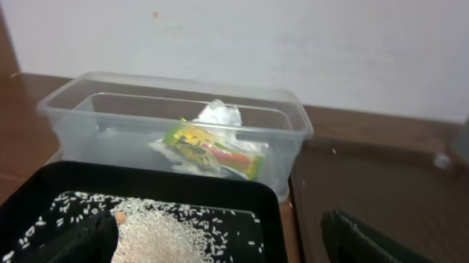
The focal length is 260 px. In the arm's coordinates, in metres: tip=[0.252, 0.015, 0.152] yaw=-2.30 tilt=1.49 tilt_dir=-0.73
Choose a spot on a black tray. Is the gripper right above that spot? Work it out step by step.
Black tray: at (62, 176)
Where the gripper would land: below the image
Gap right in the image ≈ -0.175 m
Gap up in the image ≈ 0.172 m
Image right, in the arm's axes = (cos(yaw), sin(yaw)) = (cos(-2.30), sin(-2.30)) = (-0.666, -0.746)
Image up, in the arm's axes = (-sin(yaw), cos(yaw)) = (0.746, -0.666)
Move = gap right × image right + gap up × image up = -0.175 × (-0.666, -0.746) + 0.172 × (0.746, -0.666) = (0.245, 0.016) m
Target = tip + move = (0.252, 0.015) + (0.245, 0.016) = (0.497, 0.031) m
Distance to move = √(0.245² + 0.016²) = 0.246 m
Lined up (within 0.02 m)? 0.246 ≥ 0.02, so no
